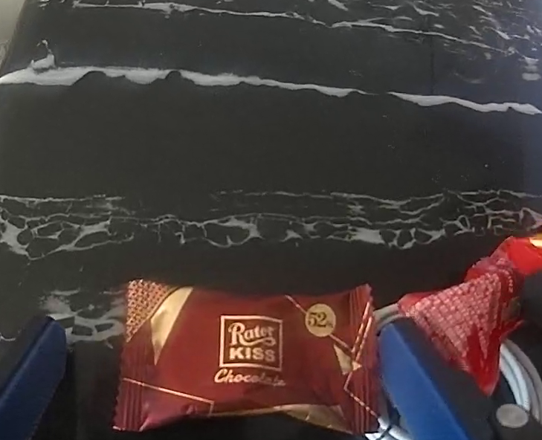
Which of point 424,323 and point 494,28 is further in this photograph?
point 494,28

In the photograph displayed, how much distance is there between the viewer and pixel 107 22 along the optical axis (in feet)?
0.548

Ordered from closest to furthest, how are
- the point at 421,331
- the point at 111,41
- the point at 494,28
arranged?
the point at 421,331 → the point at 111,41 → the point at 494,28

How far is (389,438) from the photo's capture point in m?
0.114

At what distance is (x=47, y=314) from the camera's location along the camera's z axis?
0.388ft

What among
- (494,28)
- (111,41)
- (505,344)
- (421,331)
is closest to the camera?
(421,331)

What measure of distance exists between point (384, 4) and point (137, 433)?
21.3cm

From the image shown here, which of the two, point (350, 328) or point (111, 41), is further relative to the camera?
point (111, 41)

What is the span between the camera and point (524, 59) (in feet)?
0.712

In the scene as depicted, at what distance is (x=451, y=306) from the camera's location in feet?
0.398

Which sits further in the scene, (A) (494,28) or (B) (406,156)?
(A) (494,28)

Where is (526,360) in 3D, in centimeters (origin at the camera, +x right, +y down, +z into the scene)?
(8.7, 4.8, 13.3)

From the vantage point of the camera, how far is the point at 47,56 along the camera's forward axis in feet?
0.507

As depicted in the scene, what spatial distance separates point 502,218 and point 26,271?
171 mm

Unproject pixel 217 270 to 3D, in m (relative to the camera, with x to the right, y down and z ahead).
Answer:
(-0.016, 0.015, 0.135)

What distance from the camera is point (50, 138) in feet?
0.461

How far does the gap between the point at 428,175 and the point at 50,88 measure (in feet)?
0.475

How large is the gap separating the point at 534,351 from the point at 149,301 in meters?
0.137

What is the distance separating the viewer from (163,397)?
4.24 inches

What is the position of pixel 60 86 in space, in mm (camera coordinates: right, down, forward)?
(-77, -49, 150)

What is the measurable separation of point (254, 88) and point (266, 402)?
4.38 inches

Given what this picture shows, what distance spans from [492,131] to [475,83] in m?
0.027

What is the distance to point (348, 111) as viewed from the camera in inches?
6.71
